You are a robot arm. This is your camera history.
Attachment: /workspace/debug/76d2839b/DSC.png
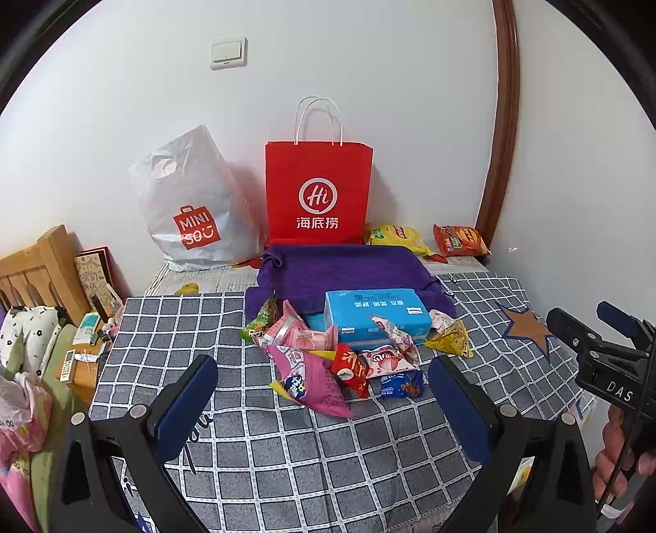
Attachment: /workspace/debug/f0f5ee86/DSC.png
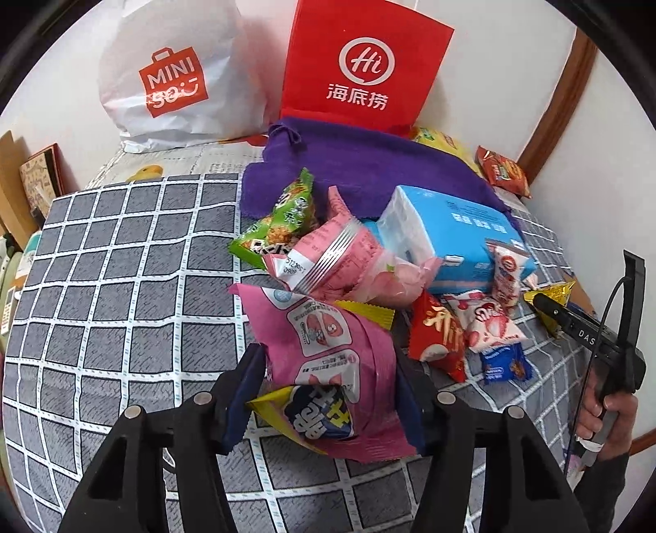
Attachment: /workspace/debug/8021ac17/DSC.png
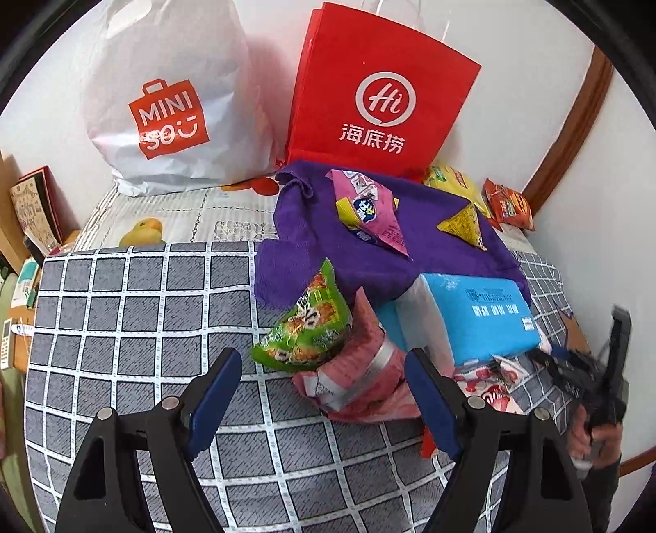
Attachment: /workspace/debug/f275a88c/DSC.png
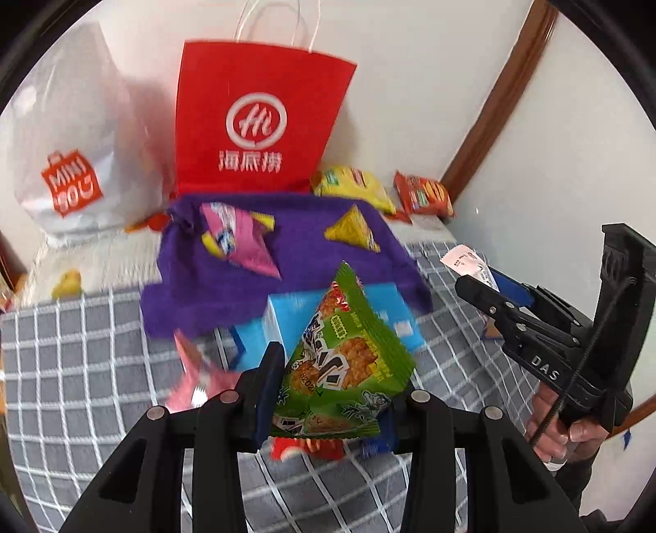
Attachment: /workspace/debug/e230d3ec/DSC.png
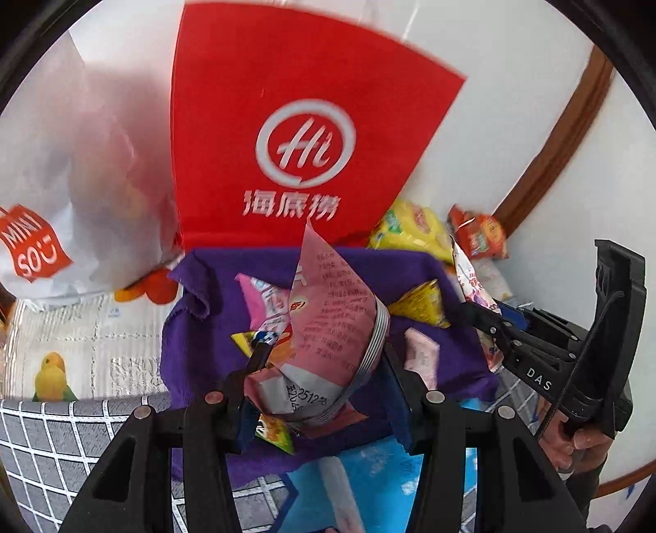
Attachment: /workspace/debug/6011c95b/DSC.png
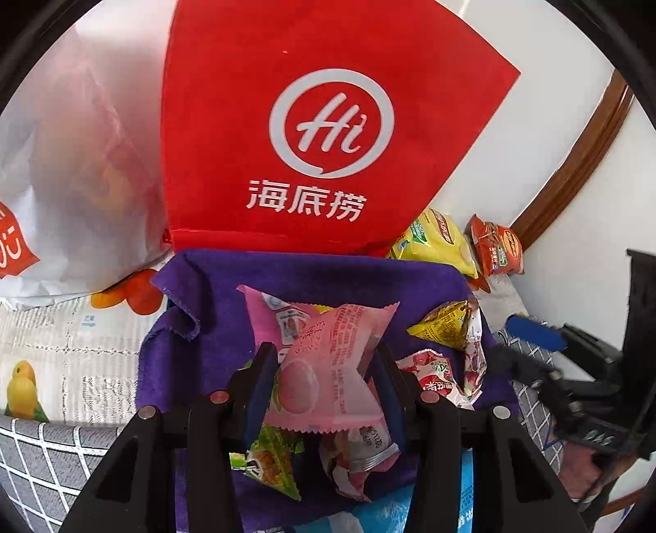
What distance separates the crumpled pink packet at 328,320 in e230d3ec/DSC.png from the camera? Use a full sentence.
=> The picture puts the crumpled pink packet at 328,320 in e230d3ec/DSC.png at a depth of 98 mm.
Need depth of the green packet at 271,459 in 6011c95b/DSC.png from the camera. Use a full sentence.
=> From the lens, the green packet at 271,459 in 6011c95b/DSC.png is about 102 mm away.
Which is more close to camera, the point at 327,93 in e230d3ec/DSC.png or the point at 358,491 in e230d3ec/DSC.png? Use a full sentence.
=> Measured from the camera, the closer of the point at 327,93 in e230d3ec/DSC.png and the point at 358,491 in e230d3ec/DSC.png is the point at 358,491 in e230d3ec/DSC.png.
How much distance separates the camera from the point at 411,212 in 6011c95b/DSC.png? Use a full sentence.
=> The z-distance from the camera to the point at 411,212 in 6011c95b/DSC.png is 220 mm.
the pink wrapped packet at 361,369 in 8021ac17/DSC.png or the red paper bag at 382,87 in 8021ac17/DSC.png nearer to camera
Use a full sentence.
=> Of the pink wrapped packet at 361,369 in 8021ac17/DSC.png and the red paper bag at 382,87 in 8021ac17/DSC.png, nearest the camera position is the pink wrapped packet.
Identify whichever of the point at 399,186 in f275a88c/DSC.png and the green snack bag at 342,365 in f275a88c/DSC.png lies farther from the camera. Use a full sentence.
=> Given the point at 399,186 in f275a88c/DSC.png and the green snack bag at 342,365 in f275a88c/DSC.png, the farther one from the lens is the point at 399,186 in f275a88c/DSC.png.
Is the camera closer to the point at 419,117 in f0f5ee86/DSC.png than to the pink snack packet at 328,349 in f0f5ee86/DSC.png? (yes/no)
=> No.
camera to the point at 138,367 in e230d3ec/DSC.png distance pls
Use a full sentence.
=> The distance from the camera to the point at 138,367 in e230d3ec/DSC.png comes out to 181 mm.
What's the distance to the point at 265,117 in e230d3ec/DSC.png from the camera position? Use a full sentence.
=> The point at 265,117 in e230d3ec/DSC.png has a depth from the camera of 156 mm.
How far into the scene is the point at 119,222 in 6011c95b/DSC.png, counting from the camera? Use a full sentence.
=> The camera sees the point at 119,222 in 6011c95b/DSC.png at a depth of 146 mm.
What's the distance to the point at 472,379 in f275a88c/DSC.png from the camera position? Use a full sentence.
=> The point at 472,379 in f275a88c/DSC.png lies at roughly 309 mm from the camera.
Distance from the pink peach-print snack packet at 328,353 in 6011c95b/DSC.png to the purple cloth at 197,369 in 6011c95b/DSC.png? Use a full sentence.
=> Taking depth into account, the purple cloth at 197,369 in 6011c95b/DSC.png and the pink peach-print snack packet at 328,353 in 6011c95b/DSC.png are 119 mm apart.
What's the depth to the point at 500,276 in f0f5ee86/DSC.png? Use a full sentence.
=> Measured from the camera, the point at 500,276 in f0f5ee86/DSC.png is 175 mm away.
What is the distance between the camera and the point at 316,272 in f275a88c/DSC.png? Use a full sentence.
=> The z-distance from the camera to the point at 316,272 in f275a88c/DSC.png is 346 mm.
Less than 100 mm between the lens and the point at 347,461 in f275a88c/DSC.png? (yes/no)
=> No.
